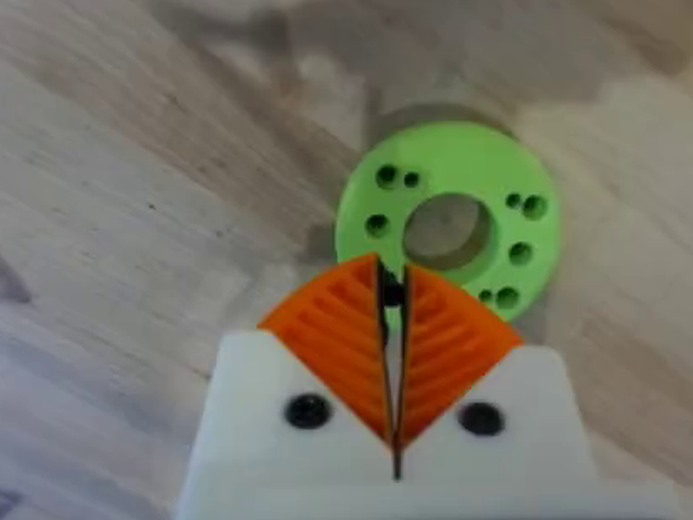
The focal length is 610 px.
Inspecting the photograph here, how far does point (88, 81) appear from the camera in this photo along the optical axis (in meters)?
0.238

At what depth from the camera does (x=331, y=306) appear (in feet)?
0.576

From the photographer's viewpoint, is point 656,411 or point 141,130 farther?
point 656,411

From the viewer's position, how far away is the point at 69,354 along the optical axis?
0.274 metres

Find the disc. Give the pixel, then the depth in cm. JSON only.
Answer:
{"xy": [448, 220], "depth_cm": 25.0}

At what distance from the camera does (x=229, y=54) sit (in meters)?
0.234

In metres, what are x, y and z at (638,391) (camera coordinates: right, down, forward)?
(0.136, 0.062, 0.279)

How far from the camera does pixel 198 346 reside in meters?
0.273

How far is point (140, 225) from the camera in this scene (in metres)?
0.256

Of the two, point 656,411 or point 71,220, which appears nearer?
point 71,220

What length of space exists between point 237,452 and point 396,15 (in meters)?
0.172

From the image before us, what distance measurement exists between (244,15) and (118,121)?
6.4 centimetres

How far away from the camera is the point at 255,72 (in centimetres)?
23.6

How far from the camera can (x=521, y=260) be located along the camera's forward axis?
241mm

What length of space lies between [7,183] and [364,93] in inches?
5.74

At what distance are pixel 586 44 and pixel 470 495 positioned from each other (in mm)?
189

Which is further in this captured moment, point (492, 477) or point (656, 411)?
point (656, 411)

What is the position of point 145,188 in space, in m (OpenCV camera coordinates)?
(-0.080, -0.029, 0.251)
